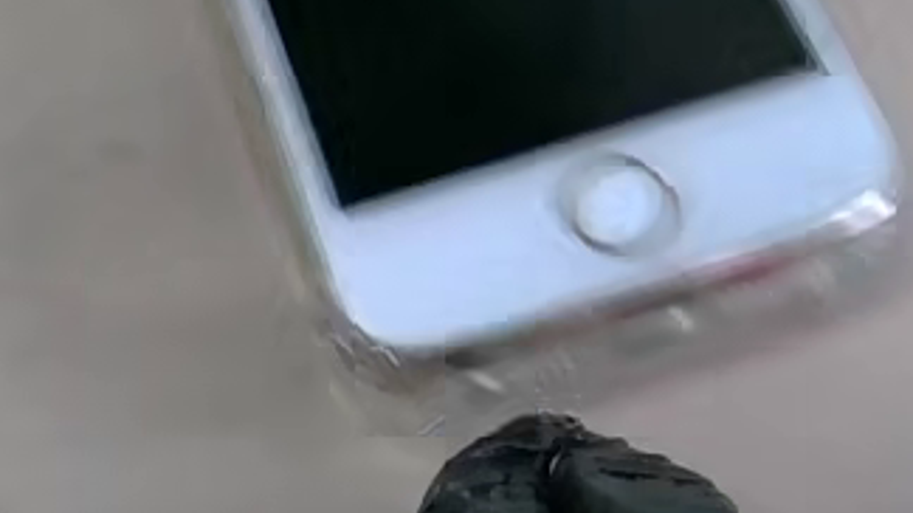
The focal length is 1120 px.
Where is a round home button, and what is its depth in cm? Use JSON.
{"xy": [618, 201], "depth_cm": 10.7}
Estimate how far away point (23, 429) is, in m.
0.109
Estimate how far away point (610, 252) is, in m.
0.105
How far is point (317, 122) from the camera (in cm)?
10.8
